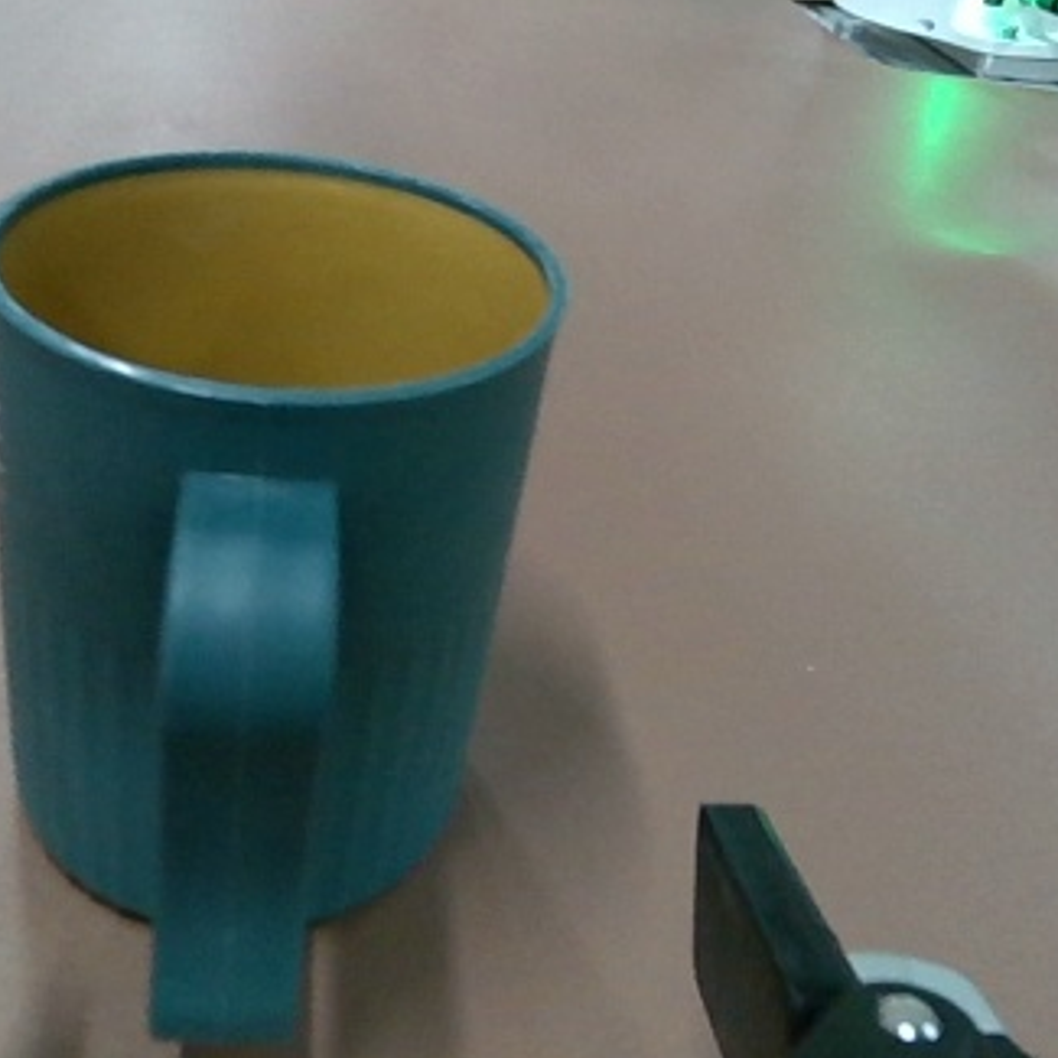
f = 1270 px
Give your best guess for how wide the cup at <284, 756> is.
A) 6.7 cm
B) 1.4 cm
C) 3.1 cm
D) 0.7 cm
A)
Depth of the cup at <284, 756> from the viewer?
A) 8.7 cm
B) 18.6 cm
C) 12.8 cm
C)
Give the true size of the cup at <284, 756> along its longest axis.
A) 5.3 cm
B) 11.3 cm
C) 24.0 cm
B)
